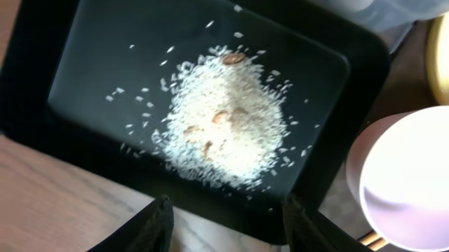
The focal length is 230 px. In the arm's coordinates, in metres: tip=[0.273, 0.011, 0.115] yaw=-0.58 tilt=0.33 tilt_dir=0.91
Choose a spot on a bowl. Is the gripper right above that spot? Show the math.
Bowl: at (410, 175)
Where the gripper would land: (222, 147)
Gap right in the picture ≈ 0.188 m
Gap up in the picture ≈ -0.029 m
Picture right, in the arm's axes = (cos(yaw), sin(yaw)) = (cos(-0.58), sin(-0.58)) = (0.836, -0.548)
Picture up, in the arm's axes = (-sin(yaw), cos(yaw)) = (0.548, 0.836)
Move = gap right × picture right + gap up × picture up = 0.188 × (0.836, -0.548) + (-0.029) × (0.548, 0.836) = (0.141, -0.127) m
Goal = tip + move = (0.273, 0.011) + (0.141, -0.127) = (0.414, -0.116) m
Distance to move = √(0.141² + (-0.127)²) = 0.190 m
Lined up (within 0.02 m)? 0.190 ≥ 0.02, so no
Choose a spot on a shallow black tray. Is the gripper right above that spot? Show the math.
Shallow black tray: at (105, 42)
Where the gripper would land: (222, 147)
Gap right in the picture ≈ -0.105 m
Gap up in the picture ≈ 0.095 m
Picture right, in the arm's axes = (cos(yaw), sin(yaw)) = (cos(-0.58), sin(-0.58)) = (0.836, -0.548)
Picture up, in the arm's axes = (-sin(yaw), cos(yaw)) = (0.548, 0.836)
Move = gap right × picture right + gap up × picture up = -0.105 × (0.836, -0.548) + 0.095 × (0.548, 0.836) = (-0.036, 0.137) m
Goal = tip + move = (0.273, 0.011) + (-0.036, 0.137) = (0.237, 0.148) m
Distance to move = √((-0.036)² + 0.137²) = 0.142 m
Lined up (within 0.02 m)? 0.142 ≥ 0.02, so no
